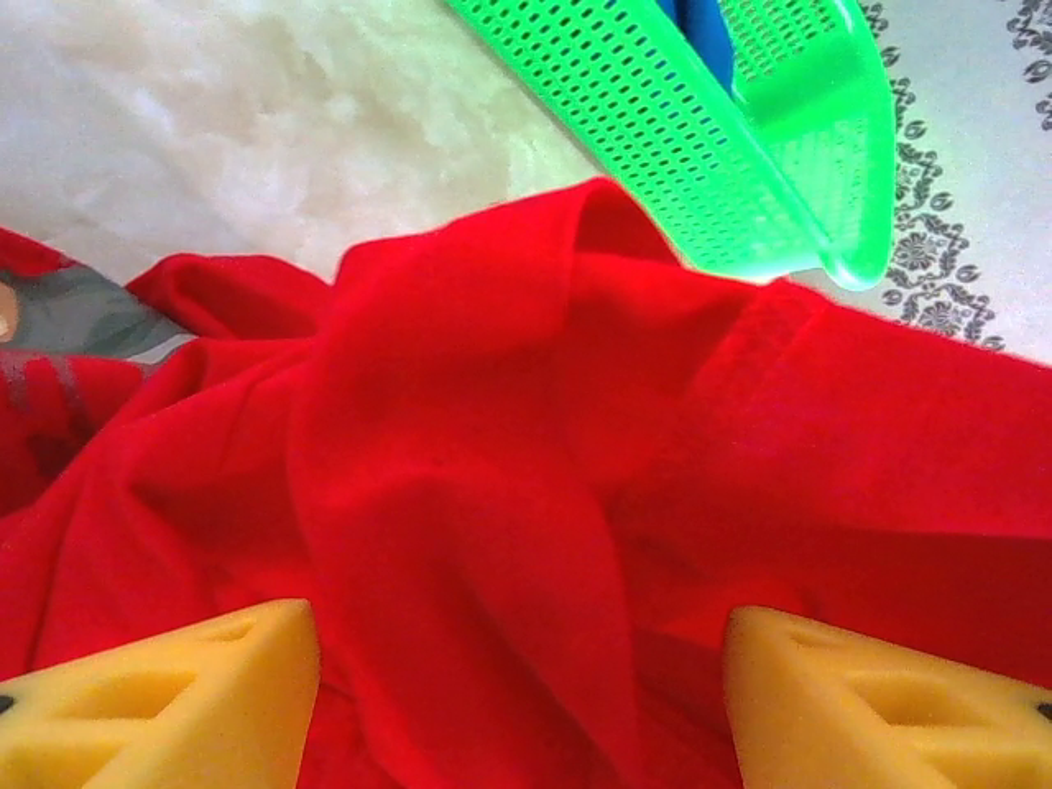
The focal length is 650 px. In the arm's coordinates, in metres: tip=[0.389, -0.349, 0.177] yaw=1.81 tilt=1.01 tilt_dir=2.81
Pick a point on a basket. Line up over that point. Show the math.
Basket: pixel (765, 181)
Going straight down, the gripper lands at: (520, 635)
Offset right in the image ≈ 0.202 m
Offset up in the image ≈ 0.213 m
Image right, in the arm's axes = (cos(yaw), sin(yaw)) = (cos(1.81), sin(1.81)) = (-0.237, 0.972)
Image up, in the arm's axes = (-sin(yaw), cos(yaw)) = (-0.972, -0.237)
Move = offset right · image right + offset up · image up = 0.202 · (-0.237, 0.972) + 0.213 · (-0.972, -0.237) = (-0.255, 0.146) m
New position = tip + move = (0.389, -0.349) + (-0.255, 0.146) = (0.134, -0.203) m
Length of the move = √((-0.255)² + 0.146²) = 0.294 m
Lined up to begin with (within 0.02 m)? 0.294 ≥ 0.02, so no
